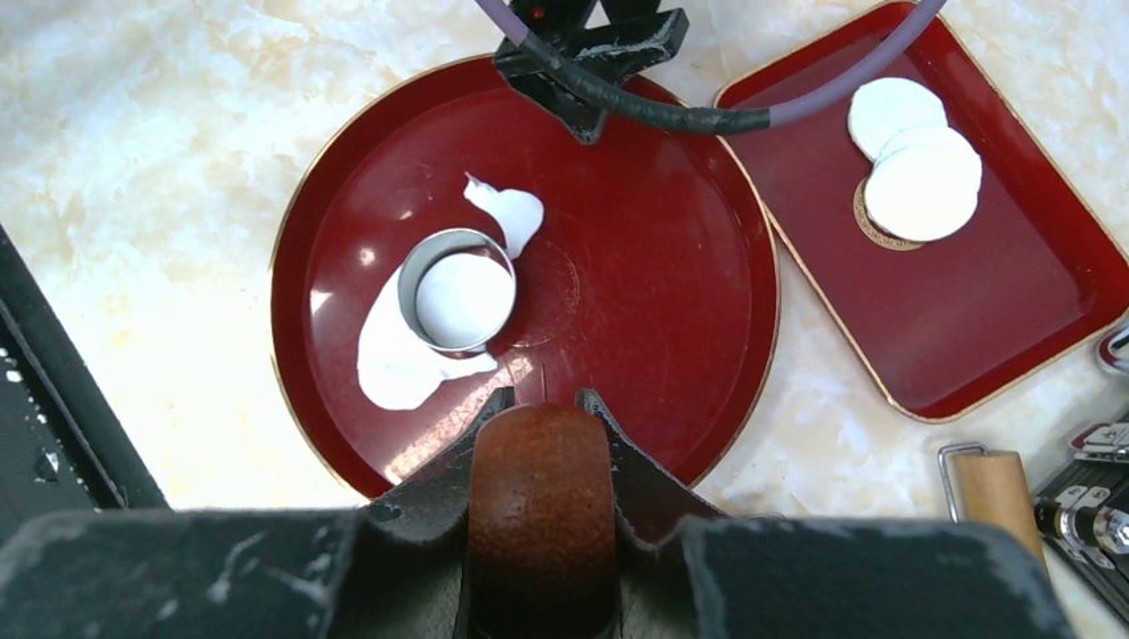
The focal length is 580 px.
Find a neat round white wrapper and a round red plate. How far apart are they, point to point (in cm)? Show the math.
Neat round white wrapper: at (895, 105), depth ~ 37.0 cm
Round red plate: at (649, 293), depth ~ 35.6 cm
Difference in the image plane ~ 20.4 cm
Depth difference = 37.0 - 35.6 = 1.4 cm
Distance = sqrt(difference in the image plane**2 + depth difference**2) = sqrt(20.4**2 + 1.4**2) = 20.4 cm
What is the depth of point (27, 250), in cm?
38.2
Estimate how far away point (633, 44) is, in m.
0.26
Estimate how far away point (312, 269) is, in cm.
36.7
